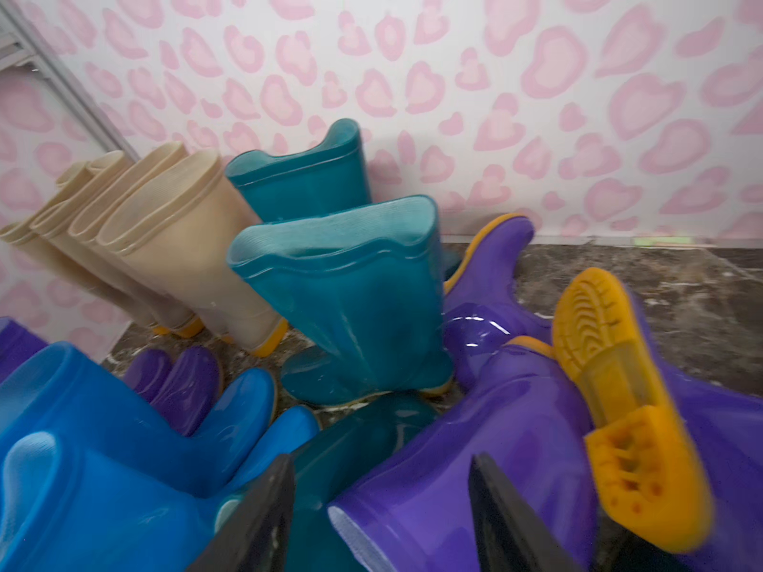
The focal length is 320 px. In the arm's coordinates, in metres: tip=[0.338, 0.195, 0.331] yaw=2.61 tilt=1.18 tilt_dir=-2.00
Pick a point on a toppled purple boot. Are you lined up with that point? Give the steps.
Toppled purple boot: at (420, 486)
Going straight down, the gripper lands at: (434, 528)
Offset right in the image ≈ -0.008 m
Offset up in the image ≈ 0.024 m
Image right, in the arm's axes = (cos(yaw), sin(yaw)) = (cos(2.61), sin(2.61)) = (-0.862, 0.507)
Image up, in the arm's axes = (-sin(yaw), cos(yaw)) = (-0.507, -0.862)
Move = offset right × image right + offset up × image up = -0.008 × (-0.862, 0.507) + 0.024 × (-0.507, -0.862) = (-0.005, -0.025) m
New position = tip + move = (0.338, 0.195) + (-0.005, -0.025) = (0.333, 0.170) m
Distance to move = √((-0.005)² + (-0.025)²) = 0.025 m
Lined up (within 0.02 m)? 0.025 ≥ 0.02, so no
